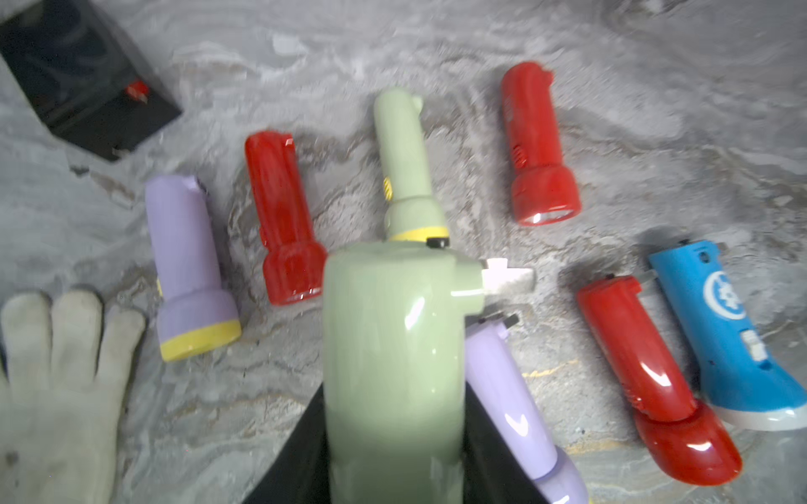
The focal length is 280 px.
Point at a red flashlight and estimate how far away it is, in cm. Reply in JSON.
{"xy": [544, 186], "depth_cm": 20.4}
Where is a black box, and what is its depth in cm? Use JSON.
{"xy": [99, 98], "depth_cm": 19.8}
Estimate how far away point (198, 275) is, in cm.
19.4
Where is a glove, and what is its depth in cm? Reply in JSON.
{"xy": [82, 396], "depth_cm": 20.5}
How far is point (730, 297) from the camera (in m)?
0.196
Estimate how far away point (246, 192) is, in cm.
23.5
